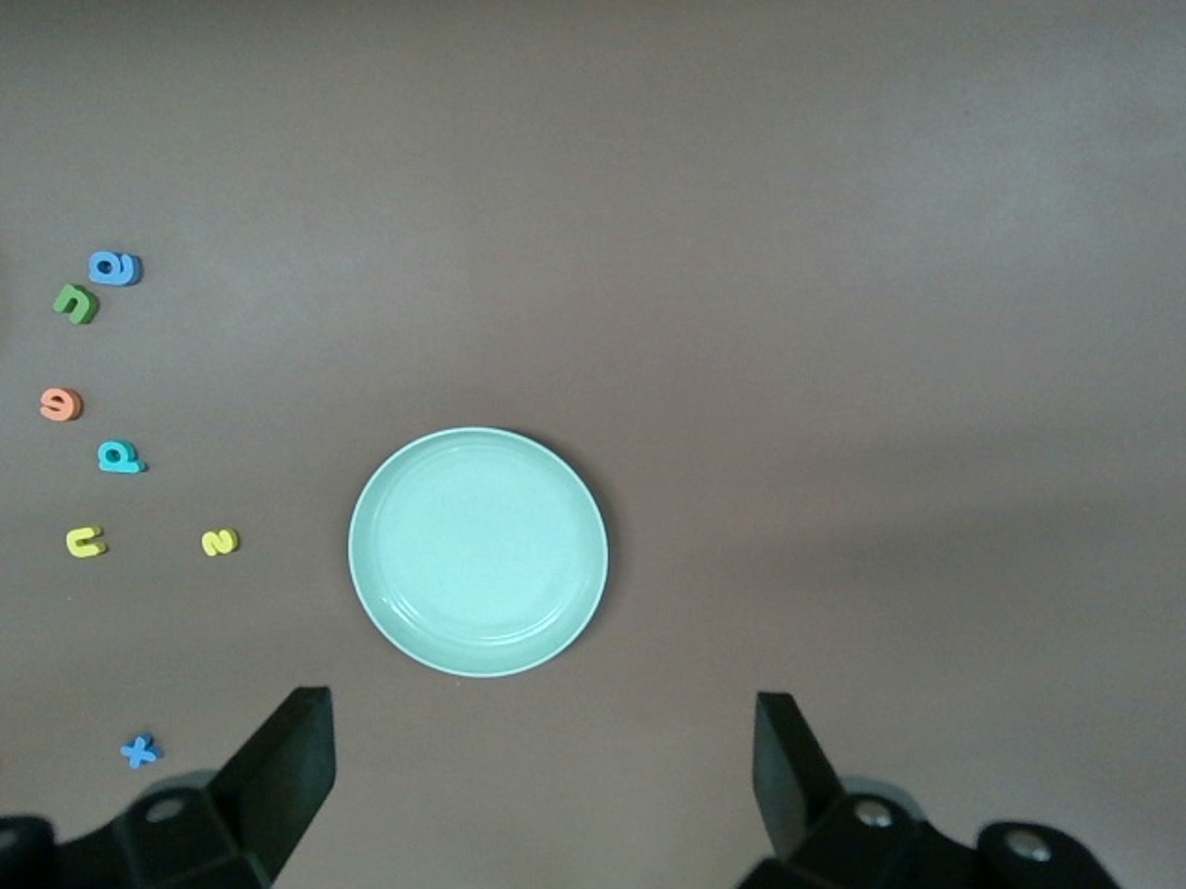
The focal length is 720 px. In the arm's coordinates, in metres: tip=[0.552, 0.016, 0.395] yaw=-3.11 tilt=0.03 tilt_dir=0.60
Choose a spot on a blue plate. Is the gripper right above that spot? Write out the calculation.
Blue plate: at (479, 550)
Going straight down, the gripper lands at: (593, 455)
Gap right in the picture ≈ -0.091 m
Gap up in the picture ≈ -0.075 m
Picture right, in the arm's axes = (cos(yaw), sin(yaw)) = (cos(-3.11), sin(-3.11)) = (-1.000, -0.032)
Picture up, in the arm's axes = (-sin(yaw), cos(yaw)) = (0.032, -1.000)
Move = gap right * picture right + gap up * picture up = -0.091 * (-1.000, -0.032) + (-0.075) * (0.032, -1.000) = (0.089, 0.078) m
Target = tip + move = (0.552, 0.016) + (0.089, 0.078) = (0.641, 0.094) m
Length of the move = sqrt(0.089^2 + 0.078^2) = 0.118 m
Lined up (within 0.02 m)? 0.118 >= 0.02, so no
